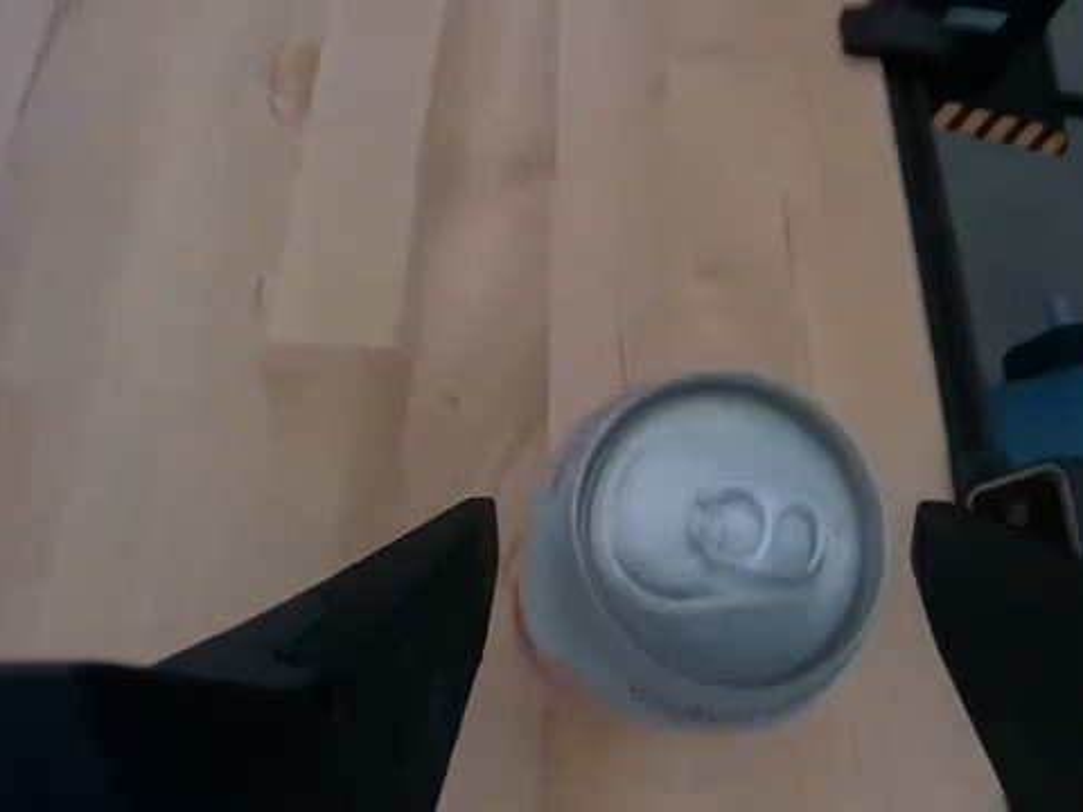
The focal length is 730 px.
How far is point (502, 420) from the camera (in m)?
0.247
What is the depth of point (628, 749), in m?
0.219
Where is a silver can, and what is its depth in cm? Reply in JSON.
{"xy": [702, 585], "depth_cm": 12.0}
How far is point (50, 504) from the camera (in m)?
0.212
